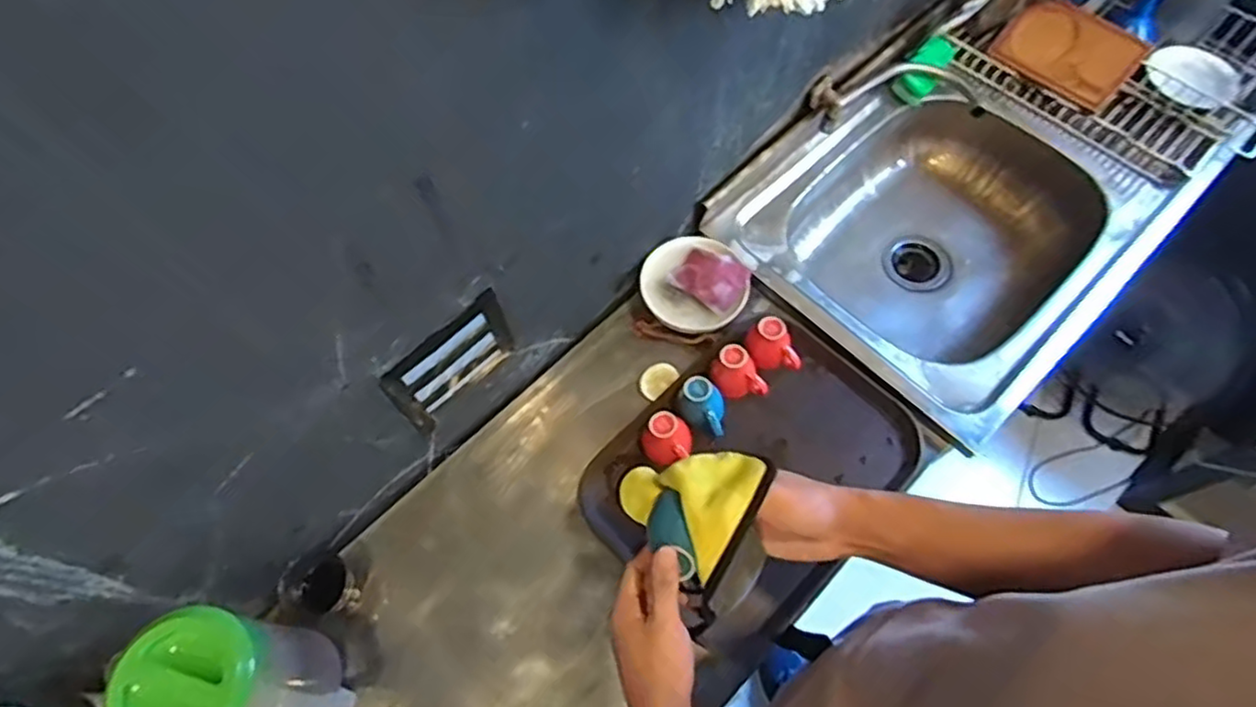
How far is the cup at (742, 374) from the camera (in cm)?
90.0
